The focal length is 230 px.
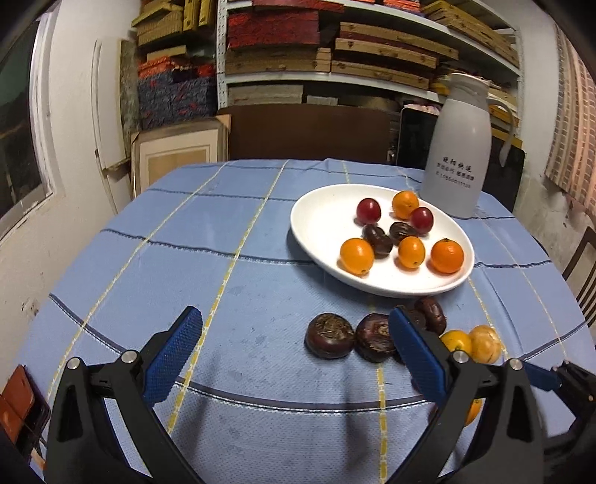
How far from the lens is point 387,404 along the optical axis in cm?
13.6

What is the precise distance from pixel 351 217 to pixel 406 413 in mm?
279

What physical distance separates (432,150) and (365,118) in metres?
0.755

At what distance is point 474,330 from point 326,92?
122.3 centimetres

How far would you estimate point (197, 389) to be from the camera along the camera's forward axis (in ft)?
0.476

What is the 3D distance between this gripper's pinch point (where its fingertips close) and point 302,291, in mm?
106

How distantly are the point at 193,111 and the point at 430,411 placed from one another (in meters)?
1.480

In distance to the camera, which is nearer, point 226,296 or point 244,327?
point 244,327

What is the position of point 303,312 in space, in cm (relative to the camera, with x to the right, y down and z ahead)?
(0.8, 6.5, 21.4)

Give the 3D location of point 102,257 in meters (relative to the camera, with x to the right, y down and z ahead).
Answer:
(-0.296, 0.020, 0.260)

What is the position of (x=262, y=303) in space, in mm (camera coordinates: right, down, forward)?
(-32, 58, 222)

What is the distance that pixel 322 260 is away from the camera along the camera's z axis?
218 mm

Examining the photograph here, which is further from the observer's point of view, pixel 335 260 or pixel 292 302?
pixel 335 260

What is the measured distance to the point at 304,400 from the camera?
0.144 m

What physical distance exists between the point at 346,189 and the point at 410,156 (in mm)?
911

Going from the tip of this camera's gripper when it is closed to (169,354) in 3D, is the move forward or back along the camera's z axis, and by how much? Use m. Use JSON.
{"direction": "back", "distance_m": 0.057}

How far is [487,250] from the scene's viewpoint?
0.296m

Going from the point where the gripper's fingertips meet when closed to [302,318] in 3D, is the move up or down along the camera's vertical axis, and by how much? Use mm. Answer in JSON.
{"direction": "down", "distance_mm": 34}

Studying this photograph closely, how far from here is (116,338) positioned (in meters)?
0.167

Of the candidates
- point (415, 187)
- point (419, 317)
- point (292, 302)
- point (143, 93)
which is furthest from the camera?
point (143, 93)

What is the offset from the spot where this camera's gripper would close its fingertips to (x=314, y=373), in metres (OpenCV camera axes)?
(0.016, 0.068, 0.033)

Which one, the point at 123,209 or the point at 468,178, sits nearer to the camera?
the point at 468,178

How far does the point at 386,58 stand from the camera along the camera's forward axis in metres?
0.793

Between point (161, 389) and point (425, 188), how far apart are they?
521 millimetres

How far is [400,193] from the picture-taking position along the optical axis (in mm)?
334

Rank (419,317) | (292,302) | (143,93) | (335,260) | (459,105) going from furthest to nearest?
(143,93) → (459,105) → (335,260) → (292,302) → (419,317)

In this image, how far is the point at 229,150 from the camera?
3.578 ft
